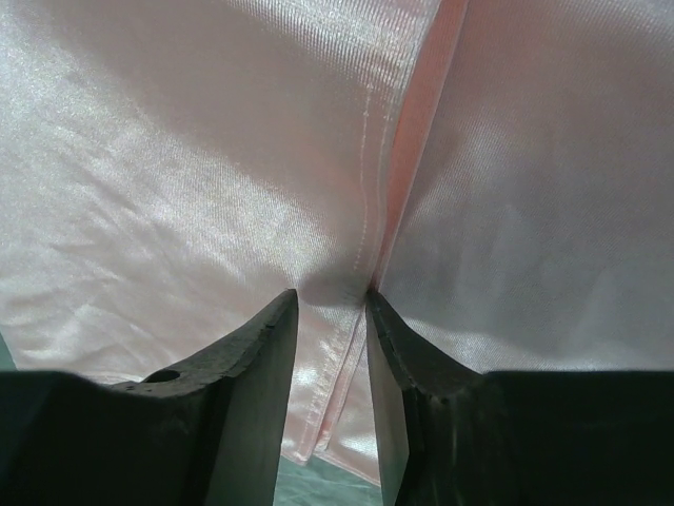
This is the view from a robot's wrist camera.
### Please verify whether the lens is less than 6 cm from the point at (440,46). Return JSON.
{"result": false}

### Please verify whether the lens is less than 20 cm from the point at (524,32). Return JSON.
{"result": true}

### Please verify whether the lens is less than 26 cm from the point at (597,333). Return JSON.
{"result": true}

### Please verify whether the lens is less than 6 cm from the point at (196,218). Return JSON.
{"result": false}

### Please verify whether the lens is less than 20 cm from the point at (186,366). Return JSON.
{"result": true}

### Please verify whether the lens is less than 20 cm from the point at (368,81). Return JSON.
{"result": true}

